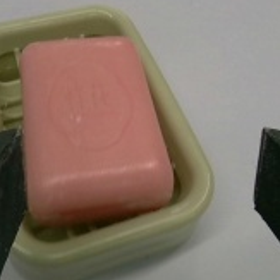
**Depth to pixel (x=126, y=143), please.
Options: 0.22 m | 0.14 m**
0.14 m

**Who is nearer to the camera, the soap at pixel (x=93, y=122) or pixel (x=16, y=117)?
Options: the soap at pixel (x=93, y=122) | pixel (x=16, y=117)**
the soap at pixel (x=93, y=122)

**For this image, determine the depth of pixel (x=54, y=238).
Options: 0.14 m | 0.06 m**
0.14 m

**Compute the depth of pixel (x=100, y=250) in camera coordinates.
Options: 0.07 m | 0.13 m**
0.13 m

